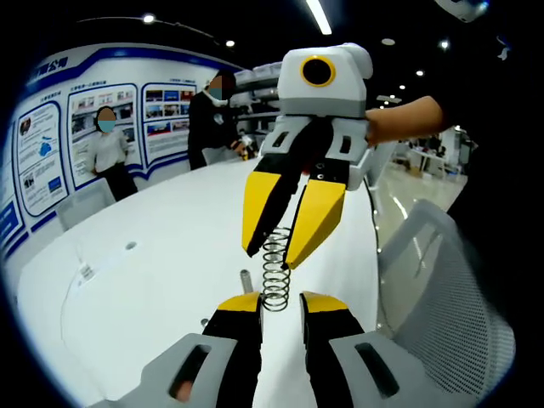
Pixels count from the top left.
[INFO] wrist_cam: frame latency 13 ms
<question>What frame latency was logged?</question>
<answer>The logged frame latency was 13 ms.</answer>
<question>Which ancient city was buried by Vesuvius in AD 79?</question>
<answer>Pompeii</answer>
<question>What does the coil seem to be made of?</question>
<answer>thin metal wire</answer>
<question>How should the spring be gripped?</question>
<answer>gently, without crushing it</answer>
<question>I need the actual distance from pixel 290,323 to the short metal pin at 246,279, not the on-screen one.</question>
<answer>9.6 centimeters.</answer>
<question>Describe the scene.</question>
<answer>Yellow-tipped gripper fingers hover over a big white table, with a coiled spring between them. Two people stand in the background near wall posters, and grey chairs are placed around the table. The room has a dark ceiling with bright lights.</answer>
